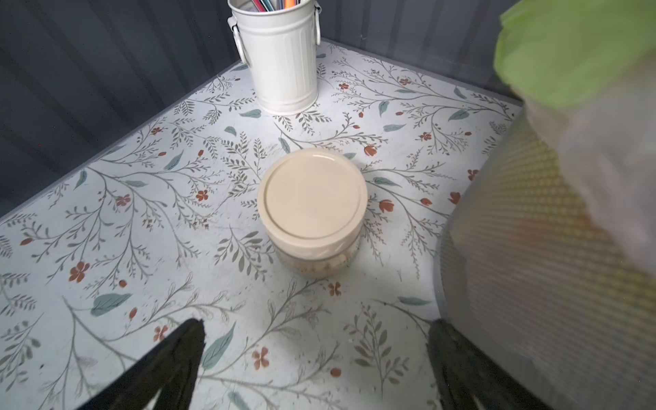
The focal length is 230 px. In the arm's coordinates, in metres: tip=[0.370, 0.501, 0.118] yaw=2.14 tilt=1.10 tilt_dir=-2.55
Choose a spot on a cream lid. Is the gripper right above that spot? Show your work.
Cream lid: at (313, 187)
Spot straight below the gripper: (324, 355)
Error right in the image ≈ -0.005 m
Error up in the image ≈ 0.090 m
Image right, in the arm's axes = (cos(yaw), sin(yaw)) = (cos(2.14), sin(2.14)) = (-0.539, 0.842)
Image up, in the arm's axes = (-sin(yaw), cos(yaw)) = (-0.842, -0.539)
Move = error right * image right + error up * image up = -0.005 * (-0.539, 0.842) + 0.090 * (-0.842, -0.539) = (-0.073, -0.053) m
New position = tip + move = (0.370, 0.501) + (-0.073, -0.053) = (0.297, 0.448) m
Distance to move = sqrt((-0.073)^2 + (-0.053)^2) = 0.090 m
Lined up (within 0.02 m)? 0.090 >= 0.02, so no
